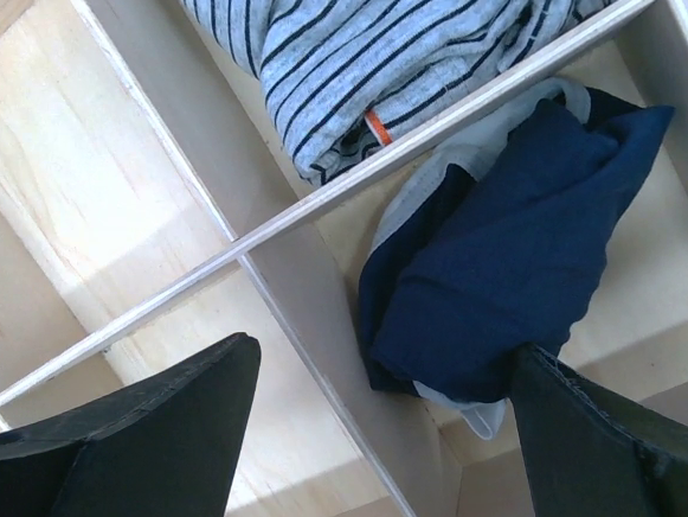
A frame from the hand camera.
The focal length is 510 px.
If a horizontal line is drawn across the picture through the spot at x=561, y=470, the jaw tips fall above it.
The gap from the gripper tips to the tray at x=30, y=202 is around 5.9 in.
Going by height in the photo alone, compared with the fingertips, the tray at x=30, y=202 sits higher.
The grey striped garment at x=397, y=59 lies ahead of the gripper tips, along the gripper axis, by 1.2 in.
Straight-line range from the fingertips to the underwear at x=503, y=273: 1.8 in.
